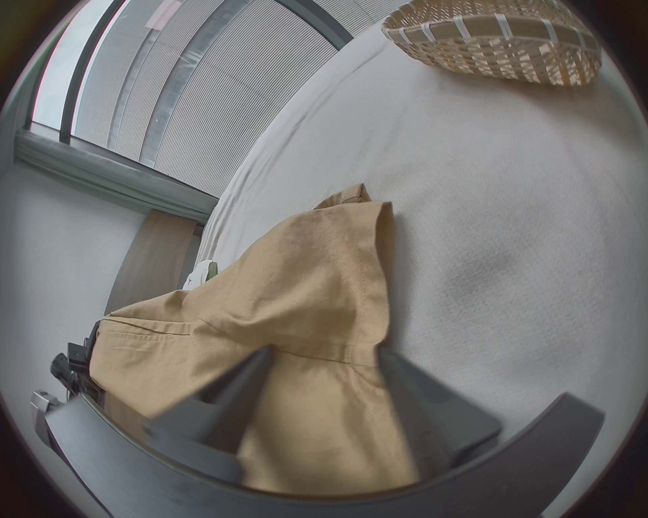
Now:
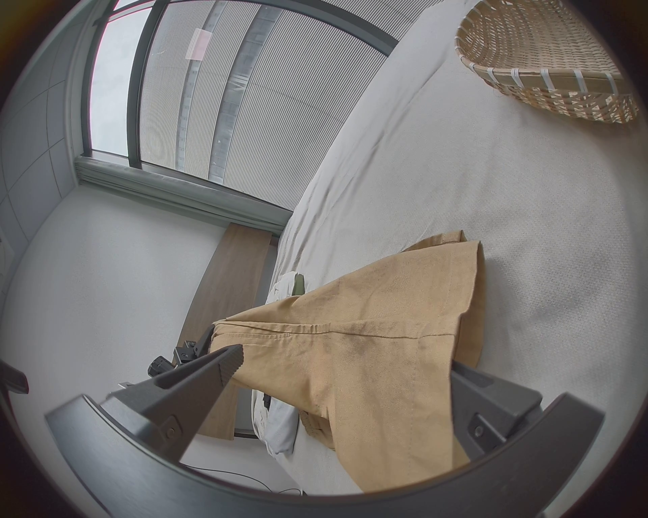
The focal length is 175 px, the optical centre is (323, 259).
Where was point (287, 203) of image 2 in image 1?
[215, 190]
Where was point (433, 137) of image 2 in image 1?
[348, 112]
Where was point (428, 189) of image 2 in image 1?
[330, 158]
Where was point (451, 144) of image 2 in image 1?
[362, 116]
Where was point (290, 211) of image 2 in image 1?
[216, 199]
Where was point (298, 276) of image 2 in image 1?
[212, 265]
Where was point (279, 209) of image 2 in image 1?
[205, 196]
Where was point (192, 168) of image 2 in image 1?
[123, 147]
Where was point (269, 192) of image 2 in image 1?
[196, 177]
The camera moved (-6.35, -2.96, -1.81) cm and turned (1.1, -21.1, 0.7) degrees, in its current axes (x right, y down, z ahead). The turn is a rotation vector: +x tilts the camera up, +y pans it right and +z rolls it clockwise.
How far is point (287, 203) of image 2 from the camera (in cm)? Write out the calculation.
Match in image 1: (215, 190)
Lens distortion: too large to triangulate
Depth by eye ~ 142.4 cm
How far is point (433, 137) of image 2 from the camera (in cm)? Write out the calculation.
Match in image 1: (348, 112)
Lens distortion: too large to triangulate
Depth by eye ~ 21.5 cm
